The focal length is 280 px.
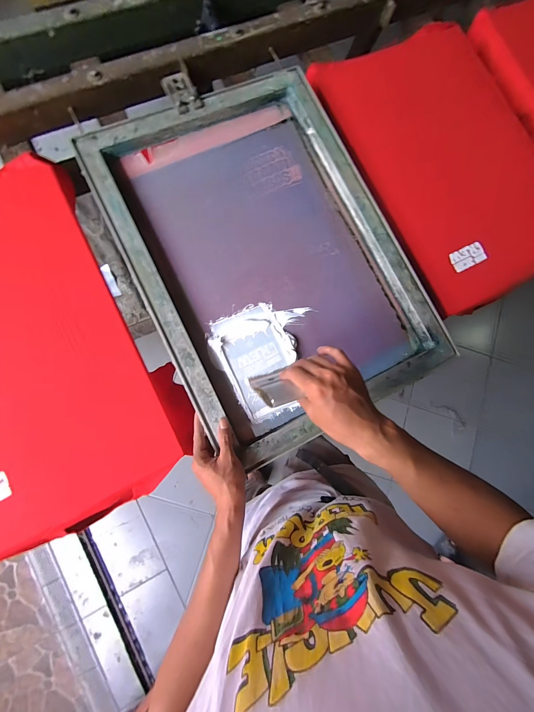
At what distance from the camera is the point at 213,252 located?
54.8 cm

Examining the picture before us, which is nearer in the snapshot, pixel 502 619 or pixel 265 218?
pixel 502 619

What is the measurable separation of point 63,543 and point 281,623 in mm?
1440

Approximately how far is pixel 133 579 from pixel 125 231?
1482 millimetres

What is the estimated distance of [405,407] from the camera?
57.69 inches

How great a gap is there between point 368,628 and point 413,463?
186 mm

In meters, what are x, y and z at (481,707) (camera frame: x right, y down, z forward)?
(0.111, 0.182, 0.146)

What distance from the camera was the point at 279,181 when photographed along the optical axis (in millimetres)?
570

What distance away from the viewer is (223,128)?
0.572m

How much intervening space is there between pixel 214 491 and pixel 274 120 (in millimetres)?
714

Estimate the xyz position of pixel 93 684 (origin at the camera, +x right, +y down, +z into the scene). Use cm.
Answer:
(-73.5, 139.1, 119.6)

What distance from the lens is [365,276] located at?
560 mm

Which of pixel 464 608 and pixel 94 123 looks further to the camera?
pixel 94 123

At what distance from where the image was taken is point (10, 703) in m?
1.170

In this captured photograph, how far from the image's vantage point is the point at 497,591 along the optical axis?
0.716ft

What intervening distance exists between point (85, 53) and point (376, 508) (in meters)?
0.999

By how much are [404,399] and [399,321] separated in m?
1.065

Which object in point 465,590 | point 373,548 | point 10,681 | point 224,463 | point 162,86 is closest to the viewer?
point 465,590

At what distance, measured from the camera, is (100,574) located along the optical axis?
48.90 inches

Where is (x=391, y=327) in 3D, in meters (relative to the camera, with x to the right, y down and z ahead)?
(0.247, -0.057, 0.561)

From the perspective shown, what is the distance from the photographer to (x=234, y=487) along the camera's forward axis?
422 mm

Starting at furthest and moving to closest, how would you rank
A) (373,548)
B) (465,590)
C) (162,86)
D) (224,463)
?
(162,86) → (224,463) → (373,548) → (465,590)

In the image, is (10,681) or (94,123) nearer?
(94,123)
